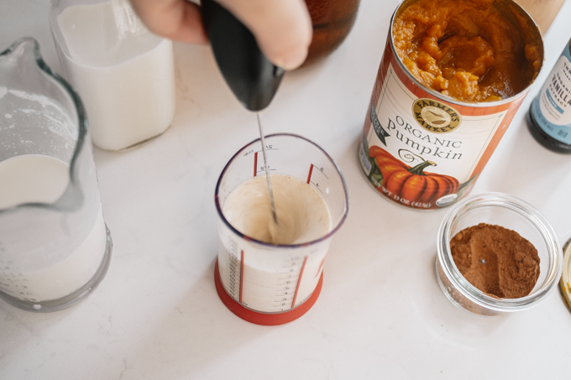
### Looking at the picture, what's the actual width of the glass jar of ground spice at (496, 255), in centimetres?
I'd put it at 7.5 centimetres.

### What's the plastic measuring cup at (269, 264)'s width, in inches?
Just about 2.5 inches.

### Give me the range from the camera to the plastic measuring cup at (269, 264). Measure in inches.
I'd estimate 16.2 inches.

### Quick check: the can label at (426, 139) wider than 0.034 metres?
yes

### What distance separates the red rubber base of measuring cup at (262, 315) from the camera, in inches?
About 18.6 inches from the camera.

